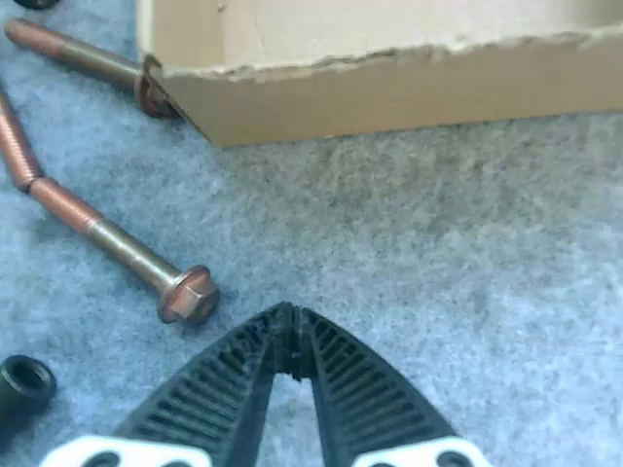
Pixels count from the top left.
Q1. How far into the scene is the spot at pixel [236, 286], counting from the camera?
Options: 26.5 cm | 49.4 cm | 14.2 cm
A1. 14.2 cm

